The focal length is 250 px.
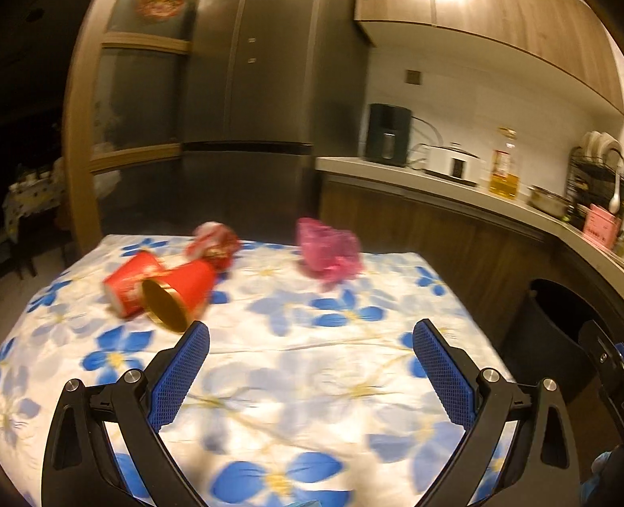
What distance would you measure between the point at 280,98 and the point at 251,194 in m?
0.40

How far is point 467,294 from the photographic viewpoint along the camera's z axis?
82.7 centimetres

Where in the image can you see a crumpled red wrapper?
(214, 245)

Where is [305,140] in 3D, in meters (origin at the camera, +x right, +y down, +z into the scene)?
(-0.021, -0.394, 0.804)

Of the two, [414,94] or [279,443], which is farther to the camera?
[414,94]

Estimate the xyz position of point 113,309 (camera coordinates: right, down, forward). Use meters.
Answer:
(-0.267, 0.074, 0.247)

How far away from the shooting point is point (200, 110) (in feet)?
3.02

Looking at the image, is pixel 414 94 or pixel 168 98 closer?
pixel 168 98

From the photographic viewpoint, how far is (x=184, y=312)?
0.756 feet

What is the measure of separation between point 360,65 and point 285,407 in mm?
1434

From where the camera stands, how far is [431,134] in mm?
1123

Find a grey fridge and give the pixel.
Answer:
(248,114)

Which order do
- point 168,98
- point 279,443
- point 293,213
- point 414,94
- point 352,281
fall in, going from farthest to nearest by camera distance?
point 414,94, point 168,98, point 293,213, point 352,281, point 279,443

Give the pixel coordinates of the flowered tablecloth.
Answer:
(296, 355)

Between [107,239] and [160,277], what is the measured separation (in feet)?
1.35

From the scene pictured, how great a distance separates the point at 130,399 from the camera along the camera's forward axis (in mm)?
49

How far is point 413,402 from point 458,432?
61 mm

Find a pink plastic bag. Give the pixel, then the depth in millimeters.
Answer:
[328,253], 378 millimeters

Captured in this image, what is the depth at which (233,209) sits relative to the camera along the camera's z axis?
1.02 meters

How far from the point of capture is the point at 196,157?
1.02 metres

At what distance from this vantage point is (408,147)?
108.1 cm
